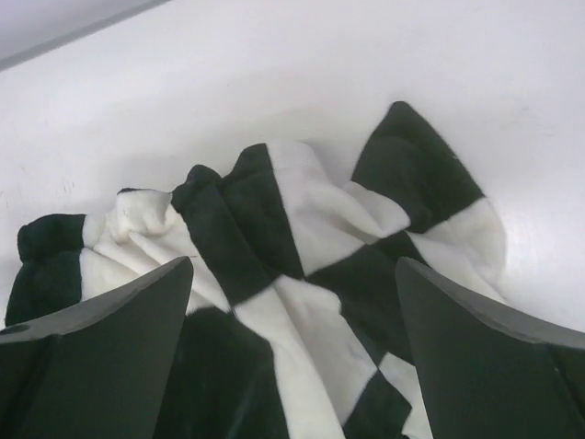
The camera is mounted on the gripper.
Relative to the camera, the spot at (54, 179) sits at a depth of 58.1 cm.
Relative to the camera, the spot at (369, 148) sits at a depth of 40.3 cm.
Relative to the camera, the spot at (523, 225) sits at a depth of 35.7 cm.
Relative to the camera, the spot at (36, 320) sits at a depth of 7.8 cm.
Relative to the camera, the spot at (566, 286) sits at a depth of 34.4 cm.
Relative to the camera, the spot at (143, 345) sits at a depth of 10.2 cm.
